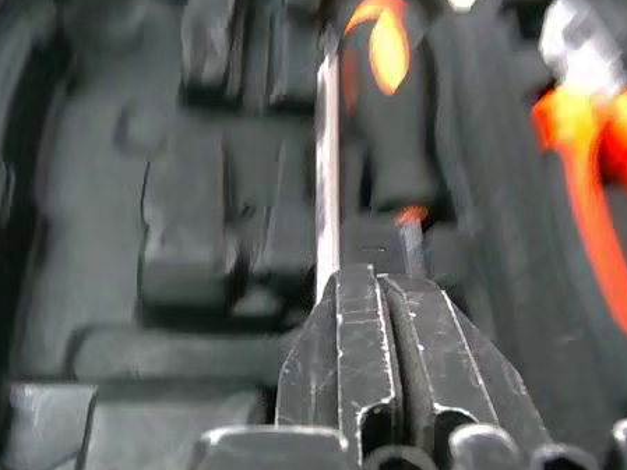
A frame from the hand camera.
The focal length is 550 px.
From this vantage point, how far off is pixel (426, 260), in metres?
Close to 0.134m.
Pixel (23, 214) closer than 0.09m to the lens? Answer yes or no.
No.
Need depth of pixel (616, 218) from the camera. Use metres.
0.151m, roughly.
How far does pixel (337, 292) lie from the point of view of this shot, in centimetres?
Maybe 8.4cm.
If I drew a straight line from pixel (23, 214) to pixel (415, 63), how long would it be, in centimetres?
Approximately 11.6cm.
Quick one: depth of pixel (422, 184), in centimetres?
Approximately 14.6cm.
